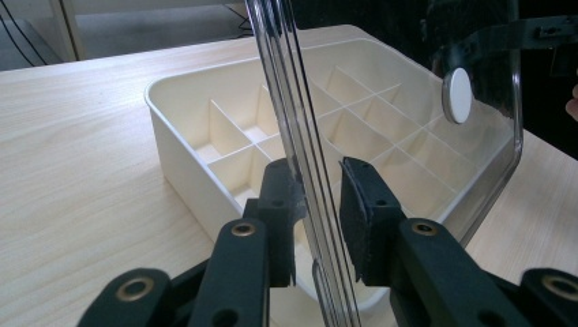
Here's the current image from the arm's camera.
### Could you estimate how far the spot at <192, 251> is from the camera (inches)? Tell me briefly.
Depth: 8.2 in.

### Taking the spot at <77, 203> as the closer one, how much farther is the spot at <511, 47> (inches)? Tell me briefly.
I'd say 1.6 in.

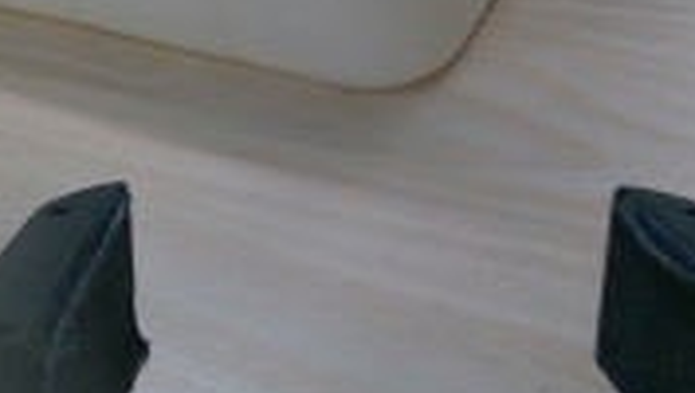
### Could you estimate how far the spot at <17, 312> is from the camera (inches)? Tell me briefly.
Depth: 2.8 in.

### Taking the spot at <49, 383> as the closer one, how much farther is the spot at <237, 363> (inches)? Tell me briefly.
I'd say 4.1 in.

